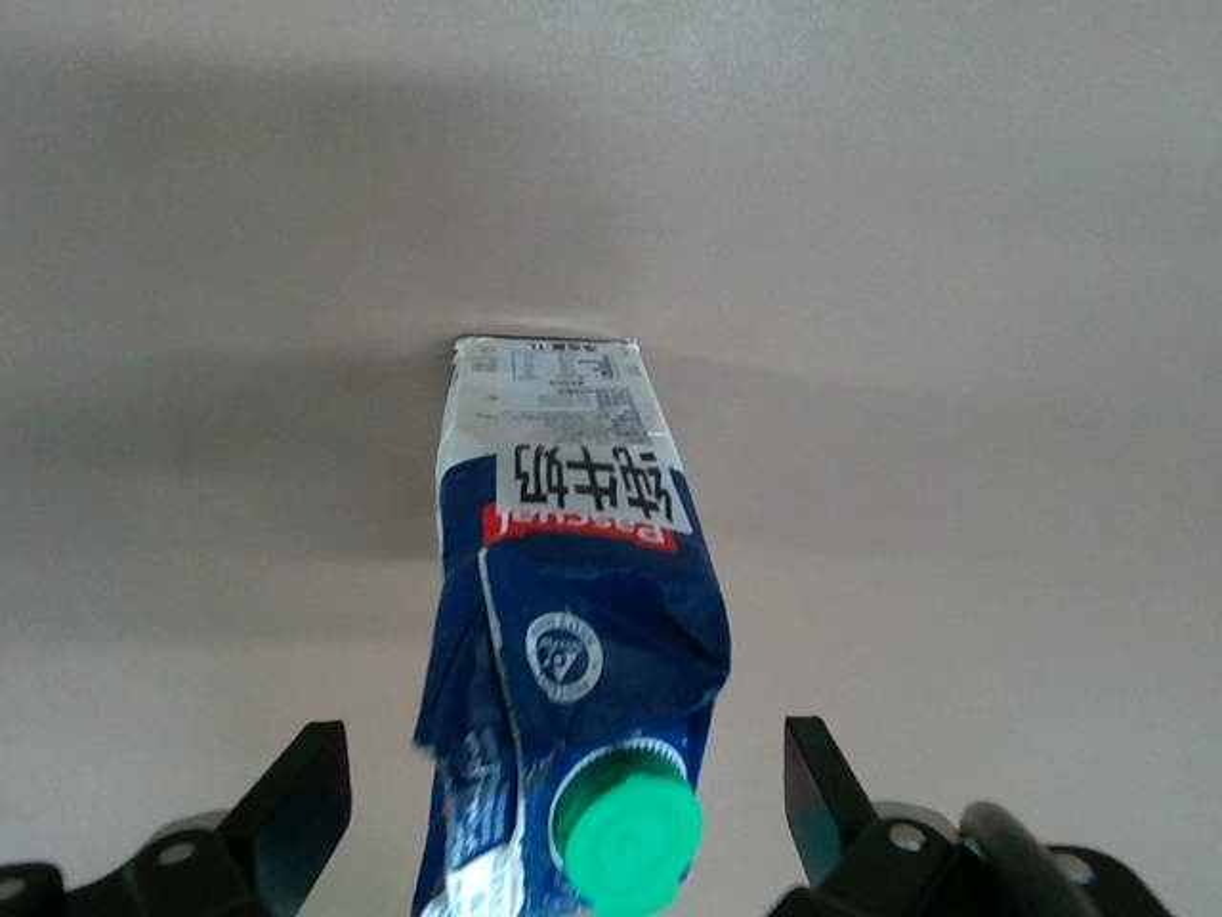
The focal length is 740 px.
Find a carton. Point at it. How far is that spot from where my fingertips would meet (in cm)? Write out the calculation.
Where the fingertips would meet: at (566, 730), depth ≈ 16.4 cm
Carton: at (573, 574), depth ≈ 16.3 cm
Ahead = object depth − fingertip depth = 16.3 − 16.4 = -0.1 cm
Right of the fingertips ≈ 0.2 cm
Down from the fingertips ≈ -3.5 cm
Distance = √(ahead² + right² + down²) = √((-0.1)² + 0.2² + (-3.5)²) = 3.5 cm
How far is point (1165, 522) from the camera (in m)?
0.397
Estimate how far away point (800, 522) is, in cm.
36.7
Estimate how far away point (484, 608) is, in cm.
15.4
